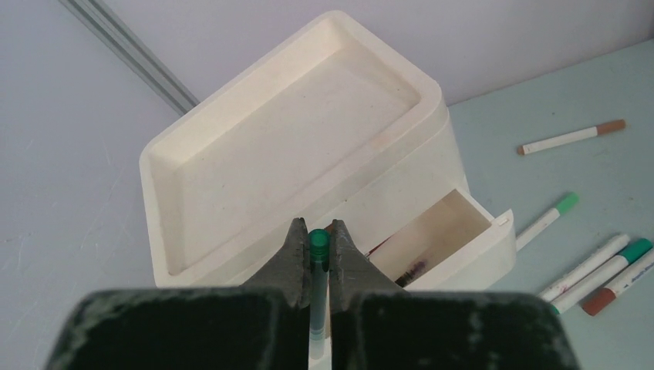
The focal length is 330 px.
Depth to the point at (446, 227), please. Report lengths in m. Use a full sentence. Looking through the camera, the point at (446, 227) is about 0.355 m away.
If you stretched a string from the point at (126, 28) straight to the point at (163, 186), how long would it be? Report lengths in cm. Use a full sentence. The vector from the point at (126, 28) to the point at (163, 186) has a length of 31.6 cm.
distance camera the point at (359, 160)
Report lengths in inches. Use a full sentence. In this image, the depth of the point at (359, 160) is roughly 9.6 in.
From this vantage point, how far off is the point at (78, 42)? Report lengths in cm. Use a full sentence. The estimated depth of the point at (78, 42) from the camera is 45.3 cm.
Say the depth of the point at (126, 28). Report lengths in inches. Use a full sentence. In this image, the depth of the point at (126, 28) is roughly 19.5 in.
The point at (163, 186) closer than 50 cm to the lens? Yes.
